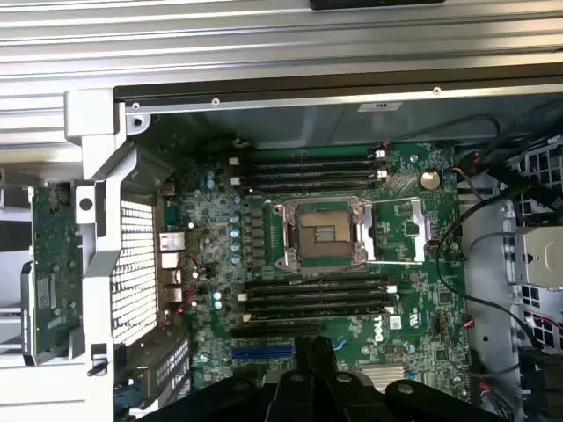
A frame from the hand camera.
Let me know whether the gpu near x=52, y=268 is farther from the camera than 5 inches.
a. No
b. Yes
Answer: b.
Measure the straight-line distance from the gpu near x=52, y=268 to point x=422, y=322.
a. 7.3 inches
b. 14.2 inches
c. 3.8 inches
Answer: b.
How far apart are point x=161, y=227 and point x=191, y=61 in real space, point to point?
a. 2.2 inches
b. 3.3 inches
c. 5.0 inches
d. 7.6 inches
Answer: d.
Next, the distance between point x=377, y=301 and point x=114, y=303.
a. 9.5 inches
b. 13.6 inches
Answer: a.
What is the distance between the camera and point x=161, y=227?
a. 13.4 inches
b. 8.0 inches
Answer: a.
